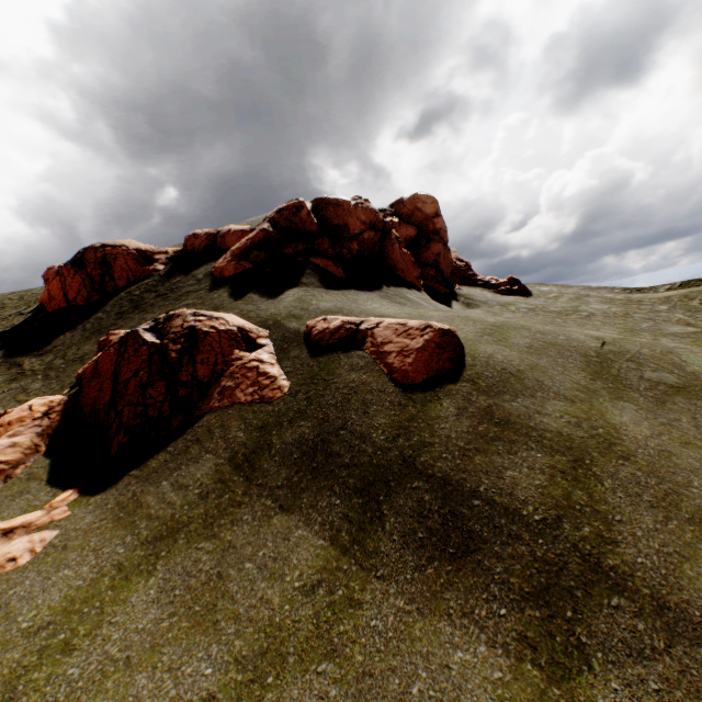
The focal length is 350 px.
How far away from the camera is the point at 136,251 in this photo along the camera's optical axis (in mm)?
20719

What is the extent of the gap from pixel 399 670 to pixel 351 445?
13.0 feet

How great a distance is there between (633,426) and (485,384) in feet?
11.5

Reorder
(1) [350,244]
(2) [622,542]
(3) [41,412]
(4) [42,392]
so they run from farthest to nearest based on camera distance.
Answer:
(1) [350,244], (4) [42,392], (3) [41,412], (2) [622,542]

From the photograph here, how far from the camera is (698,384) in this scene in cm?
1076

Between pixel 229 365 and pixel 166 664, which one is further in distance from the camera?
pixel 229 365

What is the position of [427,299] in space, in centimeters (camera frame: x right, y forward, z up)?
(410, 1886, 274)

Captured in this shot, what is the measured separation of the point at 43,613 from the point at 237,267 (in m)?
14.0

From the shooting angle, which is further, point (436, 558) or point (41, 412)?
point (41, 412)

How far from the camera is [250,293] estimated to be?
1520 centimetres

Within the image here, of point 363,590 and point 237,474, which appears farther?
point 237,474

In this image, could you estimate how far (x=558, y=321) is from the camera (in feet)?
67.9

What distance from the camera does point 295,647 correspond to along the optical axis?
16.5 ft

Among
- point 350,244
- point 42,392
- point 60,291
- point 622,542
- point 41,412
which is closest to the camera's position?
point 622,542

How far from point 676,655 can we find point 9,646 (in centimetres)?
939

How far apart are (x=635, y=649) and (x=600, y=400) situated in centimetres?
607

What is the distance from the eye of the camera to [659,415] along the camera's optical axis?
362 inches

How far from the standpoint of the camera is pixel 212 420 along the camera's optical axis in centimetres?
952

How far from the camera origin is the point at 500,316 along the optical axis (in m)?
20.2

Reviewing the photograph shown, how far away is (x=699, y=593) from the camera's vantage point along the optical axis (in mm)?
5074

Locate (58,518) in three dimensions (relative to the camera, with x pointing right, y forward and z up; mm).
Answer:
(-6334, 7605, -3624)

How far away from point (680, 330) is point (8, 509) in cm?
2949

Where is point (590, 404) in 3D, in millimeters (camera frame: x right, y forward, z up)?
(6177, 9047, -1371)
